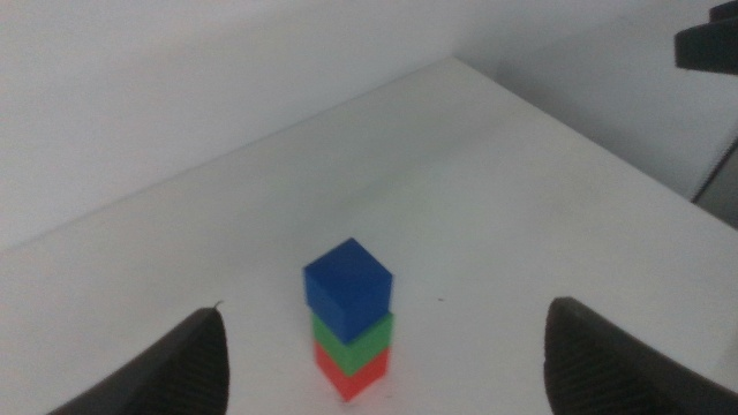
Tool tip moves 520 millimetres along its heading. Still short of the blue cube seen at (347, 278) afterwards? (yes/no) -> no
need to line the fingers up with the blue cube seen at (347, 278), which way, left or right? -> left
